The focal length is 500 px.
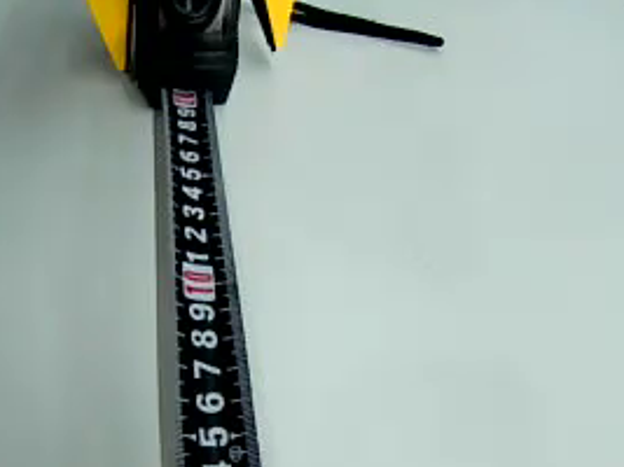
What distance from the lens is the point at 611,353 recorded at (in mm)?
178

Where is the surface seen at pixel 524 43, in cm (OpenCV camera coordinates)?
(16.7, -15.8, 34.6)

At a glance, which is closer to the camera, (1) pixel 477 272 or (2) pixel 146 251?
(2) pixel 146 251

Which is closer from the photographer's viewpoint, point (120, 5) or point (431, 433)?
point (431, 433)

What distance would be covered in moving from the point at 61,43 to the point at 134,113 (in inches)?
3.73

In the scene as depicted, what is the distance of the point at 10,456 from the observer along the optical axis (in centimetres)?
11.4

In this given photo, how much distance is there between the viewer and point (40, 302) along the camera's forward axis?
0.15 metres

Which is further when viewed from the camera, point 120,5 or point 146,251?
point 120,5

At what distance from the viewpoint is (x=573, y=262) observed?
0.20 m

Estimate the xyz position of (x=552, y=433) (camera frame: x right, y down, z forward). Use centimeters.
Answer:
(8.8, 6.4, 15.1)

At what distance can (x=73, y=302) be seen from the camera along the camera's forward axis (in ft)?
0.49

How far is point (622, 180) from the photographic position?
0.851 feet

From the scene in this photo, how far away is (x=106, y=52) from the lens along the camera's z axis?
24.6 centimetres

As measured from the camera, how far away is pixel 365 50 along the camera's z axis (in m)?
0.28

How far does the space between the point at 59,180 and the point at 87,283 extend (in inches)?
2.16

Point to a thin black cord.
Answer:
[361,22]

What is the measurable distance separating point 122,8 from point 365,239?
0.15 metres

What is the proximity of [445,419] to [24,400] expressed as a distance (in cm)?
13.4
